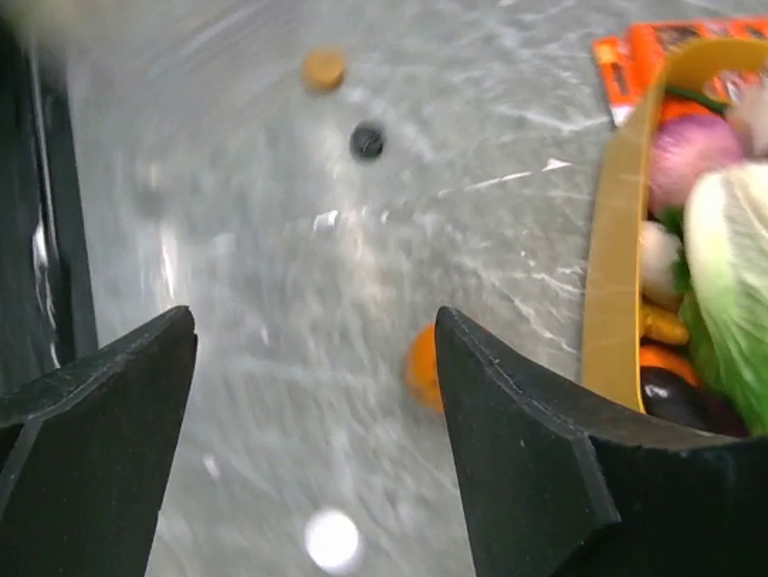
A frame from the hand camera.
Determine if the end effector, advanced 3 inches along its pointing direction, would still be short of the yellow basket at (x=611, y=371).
Yes

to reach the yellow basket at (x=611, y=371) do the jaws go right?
Yes

